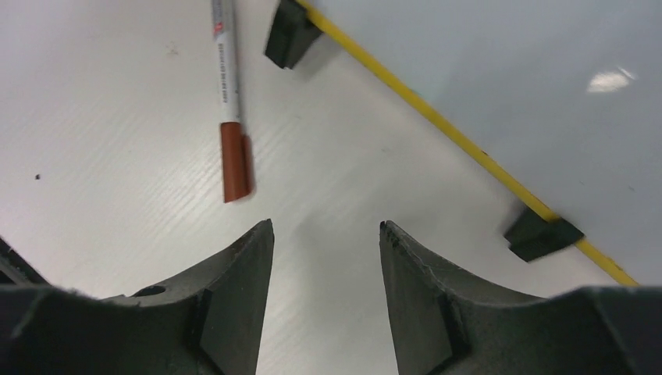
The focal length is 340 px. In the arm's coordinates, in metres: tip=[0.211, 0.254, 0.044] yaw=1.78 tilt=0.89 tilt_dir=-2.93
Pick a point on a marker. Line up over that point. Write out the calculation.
Marker: at (235, 142)
Spot straight below the gripper: (326, 219)
Offset right in the image ≈ -0.049 m
Offset up in the image ≈ 0.041 m
Image right, in the arm's axes = (cos(yaw), sin(yaw)) = (cos(1.78), sin(1.78)) = (-0.208, 0.978)
Image up, in the arm's axes = (-sin(yaw), cos(yaw)) = (-0.978, -0.208)
Move = offset right · image right + offset up · image up = -0.049 · (-0.208, 0.978) + 0.041 · (-0.978, -0.208) = (-0.030, -0.056) m
New position = tip + move = (0.211, 0.254) + (-0.030, -0.056) = (0.181, 0.198) m
Distance to move = √((-0.030)² + (-0.056)²) = 0.064 m
Lined up already (within 0.02 m)? 0.064 ≥ 0.02, so no
